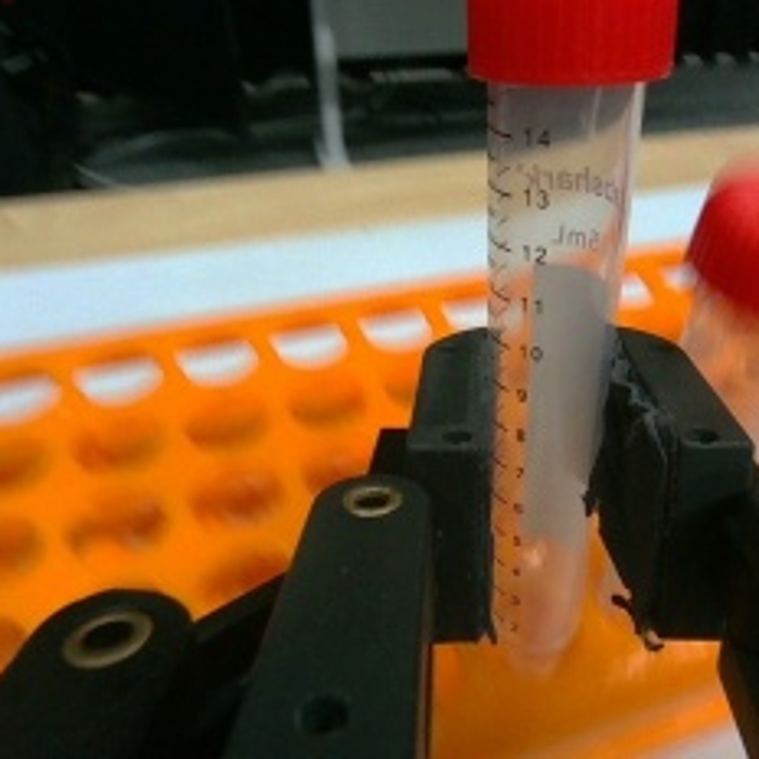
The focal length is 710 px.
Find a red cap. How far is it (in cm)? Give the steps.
Location: (564, 31)
Edges: (469, 29), (675, 29)
Apparent span = 675 - 469 = 206 px
Real span ≈ 2.0 cm
Depth = focal length * real span / apparent span = 710 * 2.0 / 206 = 6.9 cm
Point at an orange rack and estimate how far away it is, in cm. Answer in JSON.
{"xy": [116, 462], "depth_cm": 15.3}
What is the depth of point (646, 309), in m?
0.201
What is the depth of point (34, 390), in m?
0.168
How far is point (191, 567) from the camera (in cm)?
13.3
